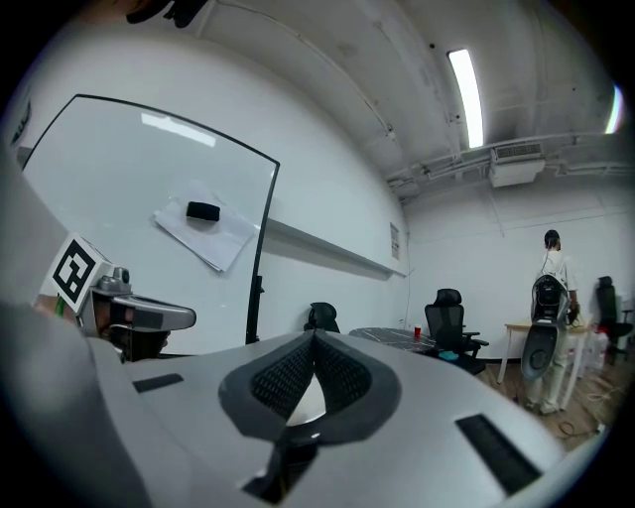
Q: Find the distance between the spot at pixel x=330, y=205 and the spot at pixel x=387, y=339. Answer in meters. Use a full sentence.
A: Between the spot at pixel x=330, y=205 and the spot at pixel x=387, y=339, the distance is 1.238 m.
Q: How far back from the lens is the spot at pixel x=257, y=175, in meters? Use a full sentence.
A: The distance between the camera and the spot at pixel x=257, y=175 comes out to 0.593 m.
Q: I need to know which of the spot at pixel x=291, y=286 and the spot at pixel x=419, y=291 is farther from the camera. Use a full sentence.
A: For the spot at pixel x=291, y=286 versus the spot at pixel x=419, y=291, the deeper object is the spot at pixel x=419, y=291.
